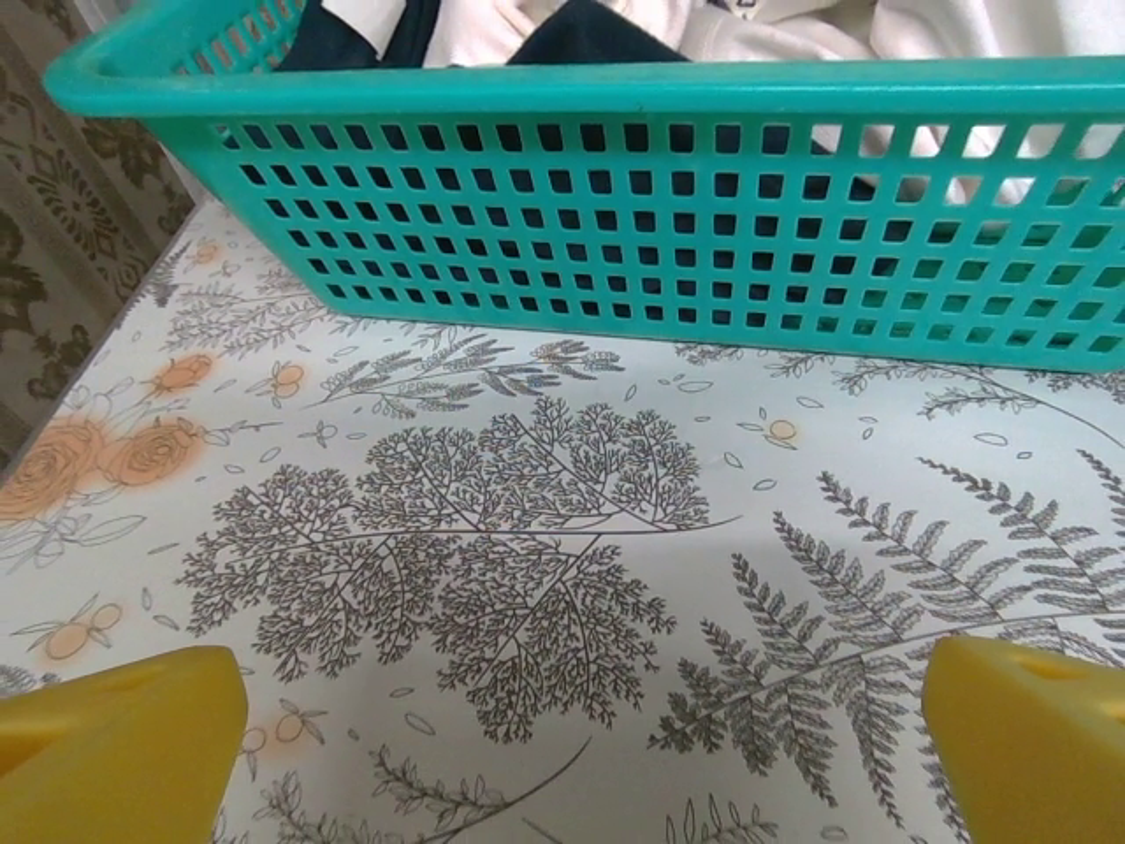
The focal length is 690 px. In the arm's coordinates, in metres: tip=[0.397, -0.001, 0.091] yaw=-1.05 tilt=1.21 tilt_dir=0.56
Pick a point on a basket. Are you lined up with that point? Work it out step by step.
Basket: at (630, 201)
Where the gripper would land, going straight down: (618, 814)
Offset right in the picture: about 0.015 m
Offset up in the picture: about 0.126 m
Picture right, in the arm's axes = (cos(yaw), sin(yaw)) = (cos(-1.05), sin(-1.05)) = (0.498, -0.867)
Picture up, in the arm's axes = (-sin(yaw), cos(yaw)) = (0.867, 0.498)
Move = offset right * picture right + offset up * picture up = 0.015 * (0.498, -0.867) + 0.126 * (0.867, 0.498) = (0.117, 0.050) m
Goal = tip + move = (0.397, -0.001) + (0.117, 0.050) = (0.514, 0.049) m
Length of the move = sqrt(0.117^2 + 0.050^2) = 0.127 m
Lined up (within 0.02 m)? 0.127 >= 0.02, so no
